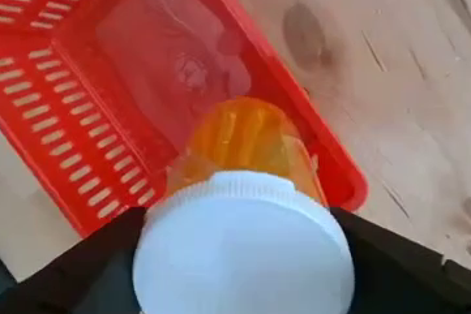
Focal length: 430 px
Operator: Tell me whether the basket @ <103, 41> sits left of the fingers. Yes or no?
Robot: Yes
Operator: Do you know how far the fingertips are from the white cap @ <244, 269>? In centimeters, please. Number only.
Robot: 2.6
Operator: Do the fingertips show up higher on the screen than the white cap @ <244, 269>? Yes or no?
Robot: Yes
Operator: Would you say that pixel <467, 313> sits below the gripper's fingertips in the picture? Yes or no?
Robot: Yes
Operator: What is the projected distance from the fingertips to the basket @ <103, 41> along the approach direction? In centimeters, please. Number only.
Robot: 12.5
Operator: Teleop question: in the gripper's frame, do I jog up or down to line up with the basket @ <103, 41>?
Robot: up
